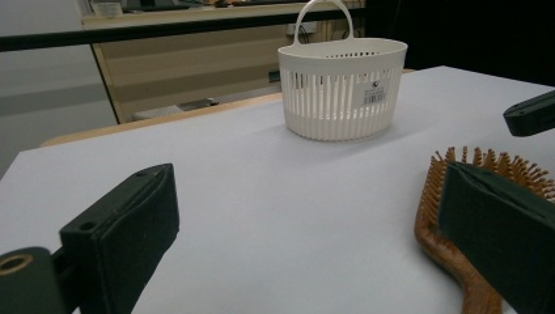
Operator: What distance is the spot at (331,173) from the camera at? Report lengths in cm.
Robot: 29 cm.
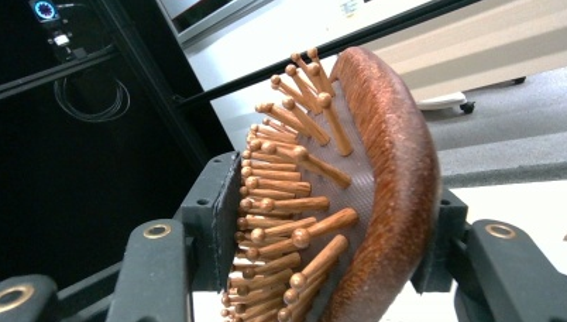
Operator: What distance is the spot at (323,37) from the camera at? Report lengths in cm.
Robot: 120 cm.
